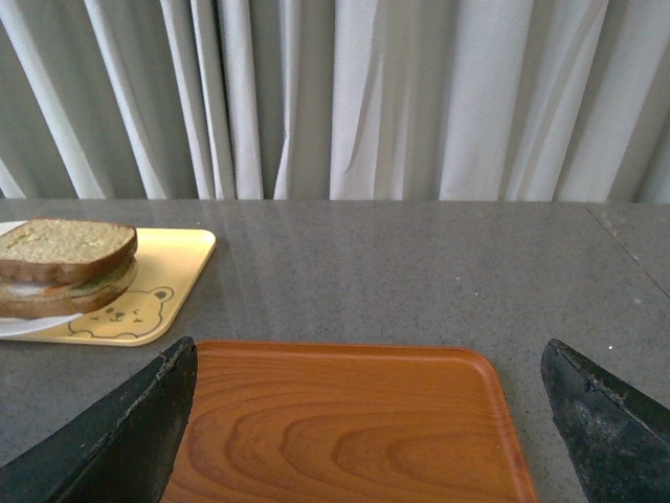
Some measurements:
Relative to the camera, is pixel (499, 154) farther off than the brown wooden tray at (345, 430)?
yes
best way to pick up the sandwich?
Grip it gently with light, even pressure so the bread doesn't squash and the filling stays in.
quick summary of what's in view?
A sandwich on a white plate sits on a yellow bear-print tray at the left of a dark gray table, with an empty brown wood-look tray in front, pale curtains behind, and dark gripper fingers at the lower edges.
Distance of the brown wooden tray at (345, 430) relative to pixel (119, 86)? A rough figure will do.
approximately 0.58 meters
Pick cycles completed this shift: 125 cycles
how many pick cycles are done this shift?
125 pick cycles have been completed this shift.
From where this photo was taken, how far away is pixel (274, 232)? A rough figure will do.
approximately 0.62 meters
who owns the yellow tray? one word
Unknown
Work out how far pixel (274, 232) is from pixel (202, 226). A rough figure will do.
approximately 0.12 meters
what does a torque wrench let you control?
How tightly a fastener is turned
